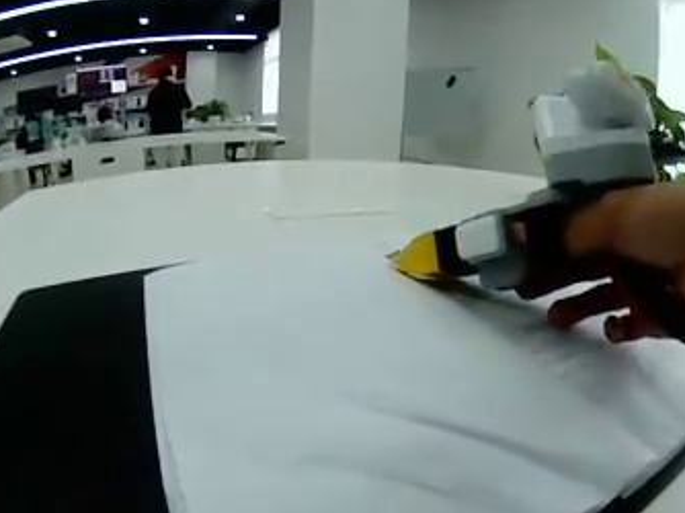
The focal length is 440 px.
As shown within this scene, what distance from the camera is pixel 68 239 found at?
0.417m

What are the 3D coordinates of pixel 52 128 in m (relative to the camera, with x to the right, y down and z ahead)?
(-3.486, -1.814, 4.354)

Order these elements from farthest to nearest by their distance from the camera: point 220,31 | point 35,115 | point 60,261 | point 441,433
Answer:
point 220,31 → point 35,115 → point 60,261 → point 441,433

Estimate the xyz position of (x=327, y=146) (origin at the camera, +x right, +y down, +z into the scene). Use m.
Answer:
(-0.093, -0.749, 2.869)

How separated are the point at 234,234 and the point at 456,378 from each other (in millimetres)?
293

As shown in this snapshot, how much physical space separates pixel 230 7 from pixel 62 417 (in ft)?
22.598

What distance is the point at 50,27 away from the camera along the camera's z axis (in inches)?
176.20

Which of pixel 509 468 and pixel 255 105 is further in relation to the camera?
pixel 255 105

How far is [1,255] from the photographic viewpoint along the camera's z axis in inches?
14.78

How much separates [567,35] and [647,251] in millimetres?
2999

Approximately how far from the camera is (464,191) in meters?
0.815

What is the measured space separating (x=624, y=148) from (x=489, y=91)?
126.95 inches

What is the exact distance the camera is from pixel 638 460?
0.452ft

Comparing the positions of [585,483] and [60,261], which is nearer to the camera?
[585,483]

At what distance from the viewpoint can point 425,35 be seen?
355.6cm

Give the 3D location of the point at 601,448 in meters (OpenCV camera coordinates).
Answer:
(0.113, 0.074, 0.146)

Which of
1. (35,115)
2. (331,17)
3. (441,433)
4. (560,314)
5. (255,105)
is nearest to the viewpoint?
(441,433)

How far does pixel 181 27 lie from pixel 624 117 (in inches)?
277.02

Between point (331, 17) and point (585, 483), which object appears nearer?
point (585, 483)

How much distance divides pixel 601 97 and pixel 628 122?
1.9 cm

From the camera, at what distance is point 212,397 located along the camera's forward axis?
0.575ft

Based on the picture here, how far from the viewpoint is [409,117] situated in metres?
3.705

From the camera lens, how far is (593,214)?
19.5 centimetres
